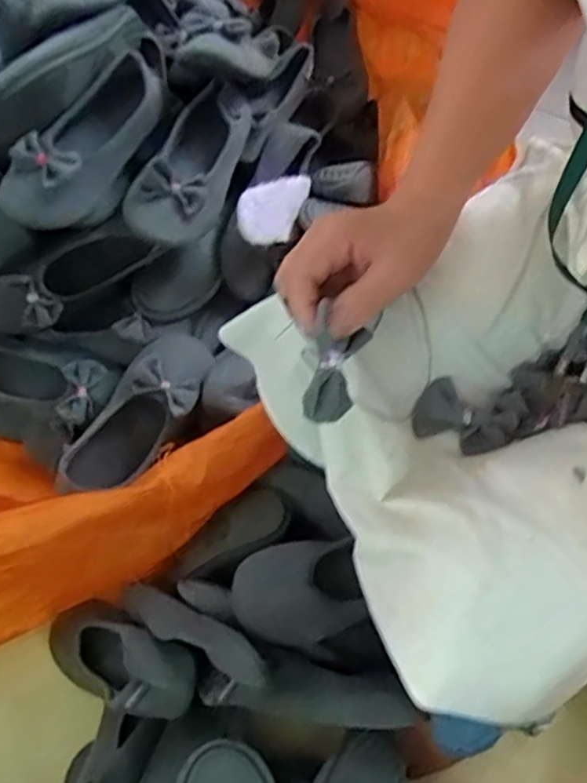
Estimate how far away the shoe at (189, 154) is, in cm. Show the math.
Opposite edges: (245, 99), (147, 240)
Actual size across the line of sight ≈ 19.9 cm
Size in the image = √((245 - 147)² + (240 - 99)²) = 172 px
Focal length ≈ 630 px
Distance = focal length · actual size / size in the image = 630 · 19.9 / 172 = 72.9 cm
